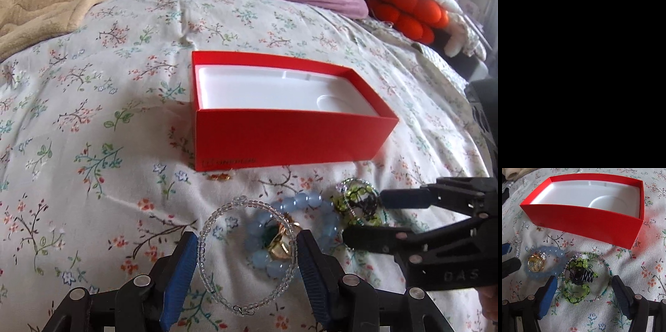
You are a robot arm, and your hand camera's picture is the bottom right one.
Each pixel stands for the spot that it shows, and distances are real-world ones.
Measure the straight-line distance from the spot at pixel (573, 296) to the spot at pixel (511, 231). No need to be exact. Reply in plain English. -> About 8 inches apart.
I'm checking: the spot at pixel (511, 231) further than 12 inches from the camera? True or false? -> false
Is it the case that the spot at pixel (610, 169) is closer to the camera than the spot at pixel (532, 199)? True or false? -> false
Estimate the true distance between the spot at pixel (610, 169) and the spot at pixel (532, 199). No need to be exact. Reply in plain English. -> The distance is about 9 inches.
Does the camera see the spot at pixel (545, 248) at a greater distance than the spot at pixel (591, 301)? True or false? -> true
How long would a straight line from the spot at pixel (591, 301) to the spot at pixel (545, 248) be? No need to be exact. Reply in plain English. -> They're about 4 inches apart.
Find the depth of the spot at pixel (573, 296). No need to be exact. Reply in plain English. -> Maybe 5 inches.
